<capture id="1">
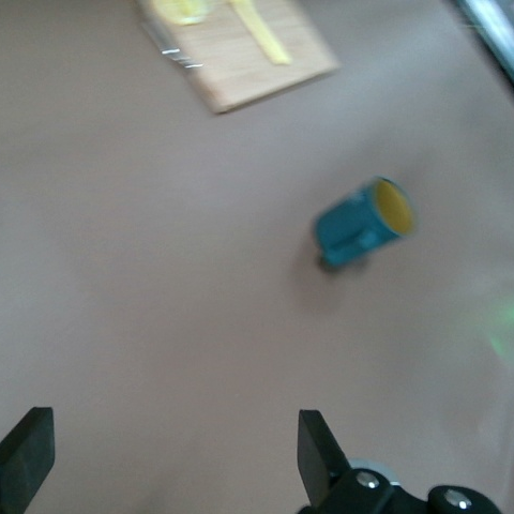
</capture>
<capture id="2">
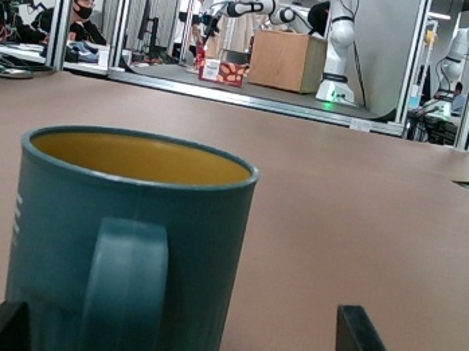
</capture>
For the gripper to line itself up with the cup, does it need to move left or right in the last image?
Left.

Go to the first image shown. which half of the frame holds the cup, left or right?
Right.

